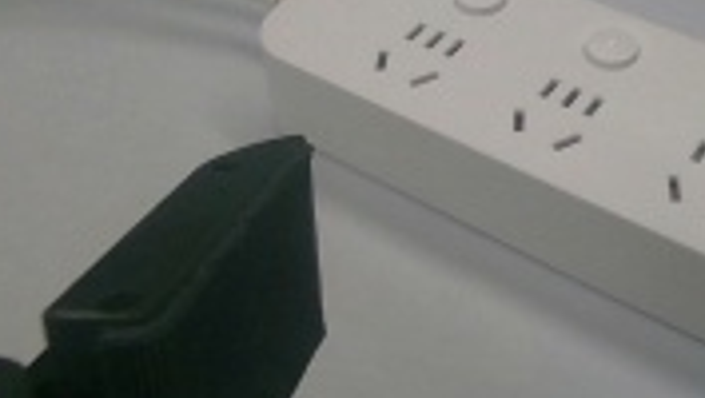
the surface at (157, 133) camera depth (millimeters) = 261
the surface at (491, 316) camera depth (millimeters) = 208
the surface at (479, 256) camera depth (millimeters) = 220
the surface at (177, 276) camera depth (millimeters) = 75
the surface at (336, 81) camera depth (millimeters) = 222
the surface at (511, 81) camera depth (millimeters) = 216
